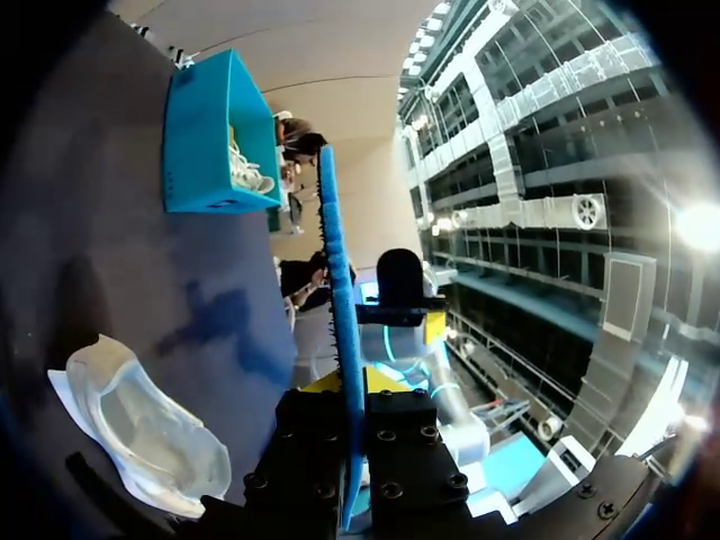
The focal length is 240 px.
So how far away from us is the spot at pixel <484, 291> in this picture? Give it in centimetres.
548.0 centimetres.
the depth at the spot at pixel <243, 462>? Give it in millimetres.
347 millimetres.
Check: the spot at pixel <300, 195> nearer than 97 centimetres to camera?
Nope.
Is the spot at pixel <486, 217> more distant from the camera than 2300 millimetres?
Yep.
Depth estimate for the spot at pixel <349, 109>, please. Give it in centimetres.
206.1 centimetres.
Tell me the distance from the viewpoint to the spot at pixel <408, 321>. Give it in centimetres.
32.4 centimetres.
